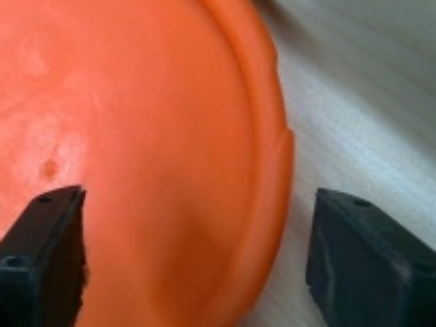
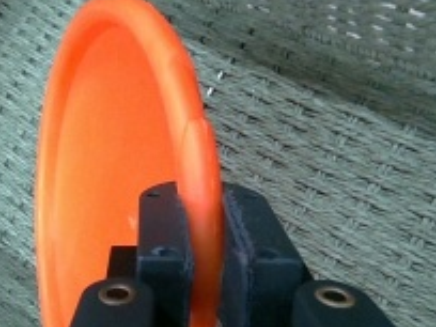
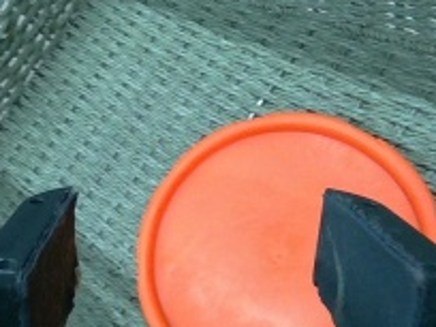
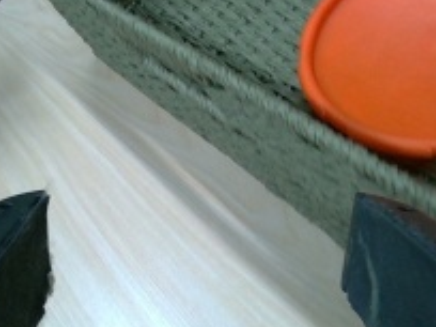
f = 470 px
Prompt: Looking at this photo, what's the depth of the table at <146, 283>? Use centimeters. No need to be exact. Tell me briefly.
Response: The table at <146, 283> sits about 30 cm away.

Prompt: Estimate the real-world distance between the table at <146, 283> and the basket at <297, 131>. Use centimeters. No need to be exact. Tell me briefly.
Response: That's roughly 17 cm.

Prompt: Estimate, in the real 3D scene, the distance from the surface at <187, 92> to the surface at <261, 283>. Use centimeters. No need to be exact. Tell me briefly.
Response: The distance is about 11 cm.

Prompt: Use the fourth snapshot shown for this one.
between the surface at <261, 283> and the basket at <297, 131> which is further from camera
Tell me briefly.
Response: The surface at <261, 283> is the farther one.

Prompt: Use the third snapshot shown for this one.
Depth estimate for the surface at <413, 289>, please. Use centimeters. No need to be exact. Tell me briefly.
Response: 7 cm.

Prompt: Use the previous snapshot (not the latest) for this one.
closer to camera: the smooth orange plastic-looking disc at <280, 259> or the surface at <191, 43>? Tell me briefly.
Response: Pretty sure it's the smooth orange plastic-looking disc at <280, 259>.

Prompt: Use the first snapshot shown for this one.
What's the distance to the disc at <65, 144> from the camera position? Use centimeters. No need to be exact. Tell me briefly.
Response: 14 cm.

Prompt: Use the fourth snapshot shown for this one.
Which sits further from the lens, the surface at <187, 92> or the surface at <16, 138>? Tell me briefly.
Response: The surface at <16, 138>, it's more distant.

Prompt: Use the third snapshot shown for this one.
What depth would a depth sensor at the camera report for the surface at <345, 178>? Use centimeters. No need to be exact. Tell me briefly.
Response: The surface at <345, 178> sits about 24 cm away.

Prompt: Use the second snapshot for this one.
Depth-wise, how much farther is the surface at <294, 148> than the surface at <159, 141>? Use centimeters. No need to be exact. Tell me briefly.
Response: Something like 9 cm.

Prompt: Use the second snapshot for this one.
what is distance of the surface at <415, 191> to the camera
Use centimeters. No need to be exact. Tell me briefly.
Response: Looks like 23 cm.

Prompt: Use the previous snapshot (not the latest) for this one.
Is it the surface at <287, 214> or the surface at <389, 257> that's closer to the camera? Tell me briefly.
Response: The surface at <389, 257> is closest.

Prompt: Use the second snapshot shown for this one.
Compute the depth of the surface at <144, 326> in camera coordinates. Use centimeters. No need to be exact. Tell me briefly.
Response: Maybe 6 cm.

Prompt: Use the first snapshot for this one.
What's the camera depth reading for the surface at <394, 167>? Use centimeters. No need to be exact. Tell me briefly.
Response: Roughly 12 cm.

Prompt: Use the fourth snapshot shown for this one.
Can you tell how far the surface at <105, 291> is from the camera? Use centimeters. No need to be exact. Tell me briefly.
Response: Somewhere near 30 cm.

